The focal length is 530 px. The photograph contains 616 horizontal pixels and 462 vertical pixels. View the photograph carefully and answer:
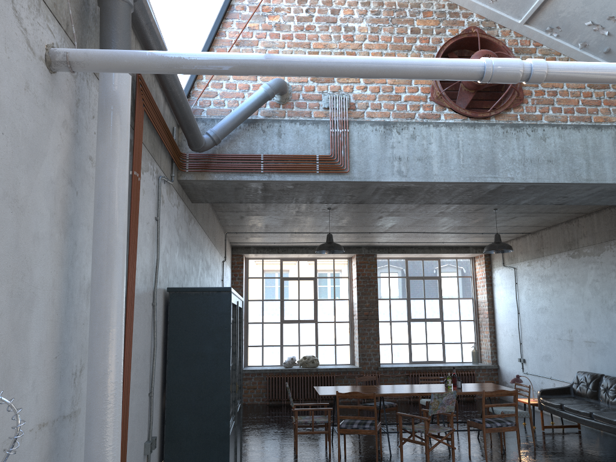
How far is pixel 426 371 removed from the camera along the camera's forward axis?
44.5 feet

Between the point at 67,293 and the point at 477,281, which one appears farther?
the point at 477,281

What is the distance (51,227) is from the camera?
2.28 m

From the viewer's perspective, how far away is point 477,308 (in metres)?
14.6

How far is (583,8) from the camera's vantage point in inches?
213

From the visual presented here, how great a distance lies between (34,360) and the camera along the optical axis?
2.12 meters

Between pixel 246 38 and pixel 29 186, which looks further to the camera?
pixel 246 38

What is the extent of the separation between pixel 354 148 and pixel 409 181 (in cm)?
68

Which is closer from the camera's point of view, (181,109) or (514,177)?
(181,109)

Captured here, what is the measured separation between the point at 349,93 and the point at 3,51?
4.34 metres

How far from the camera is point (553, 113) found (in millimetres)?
5985

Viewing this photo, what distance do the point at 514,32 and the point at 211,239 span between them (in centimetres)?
533

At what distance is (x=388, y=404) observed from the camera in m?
9.46

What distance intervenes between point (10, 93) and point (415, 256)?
43.6 feet

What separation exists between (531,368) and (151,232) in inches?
409

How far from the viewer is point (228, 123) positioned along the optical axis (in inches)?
210

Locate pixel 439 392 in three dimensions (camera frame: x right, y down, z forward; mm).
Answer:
(2006, 2466, 8144)

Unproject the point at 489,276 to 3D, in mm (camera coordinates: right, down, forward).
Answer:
(4793, 1200, 14097)

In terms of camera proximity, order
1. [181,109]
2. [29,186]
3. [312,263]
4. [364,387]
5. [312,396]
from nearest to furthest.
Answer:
[29,186]
[181,109]
[364,387]
[312,396]
[312,263]

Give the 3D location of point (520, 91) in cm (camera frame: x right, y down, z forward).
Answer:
(238, -156, 596)

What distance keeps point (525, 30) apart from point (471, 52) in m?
0.62

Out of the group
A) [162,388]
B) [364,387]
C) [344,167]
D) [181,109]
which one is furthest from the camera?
[364,387]

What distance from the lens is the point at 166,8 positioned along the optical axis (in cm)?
438
